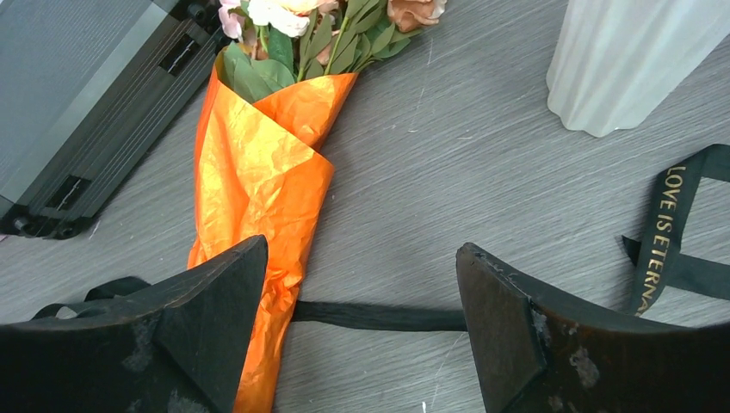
lateral offset of the black printed ribbon near (688, 273) from the gripper fingers? No need to be exact.

23 centimeters to the right.

lateral delta fingertips to the crinkled orange paper cone
No need to be exact.

8 centimeters to the left to line up with the crinkled orange paper cone.

What distance lies between the white vase and the tips of the gripper? No need to be exact.

17 centimeters, roughly.

How much more must the gripper move forward for its fingers to be level with the crinkled orange paper cone? No need to be exact.

12 centimeters in the pointing direction.

What distance along the pointing axis separates the jaws from the black printed ribbon near (688, 273)? No need to be exact.

I'd say 5 centimeters.

